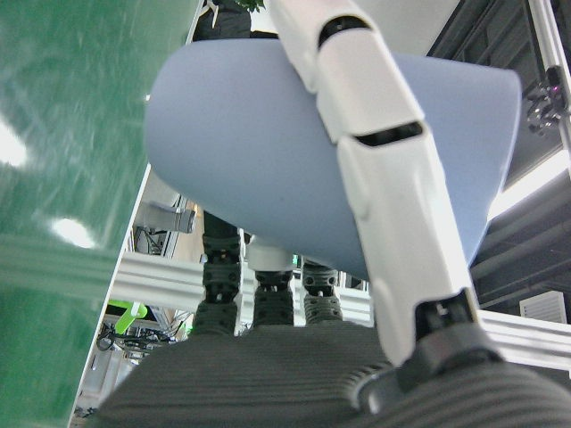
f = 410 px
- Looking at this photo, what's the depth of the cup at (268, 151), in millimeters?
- About 104 mm
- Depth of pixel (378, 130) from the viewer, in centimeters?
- About 7.5 cm
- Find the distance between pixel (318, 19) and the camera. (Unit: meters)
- About 0.088 m
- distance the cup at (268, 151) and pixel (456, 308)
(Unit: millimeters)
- About 57 mm
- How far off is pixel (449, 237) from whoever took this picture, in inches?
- About 2.8 in
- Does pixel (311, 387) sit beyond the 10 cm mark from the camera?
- No
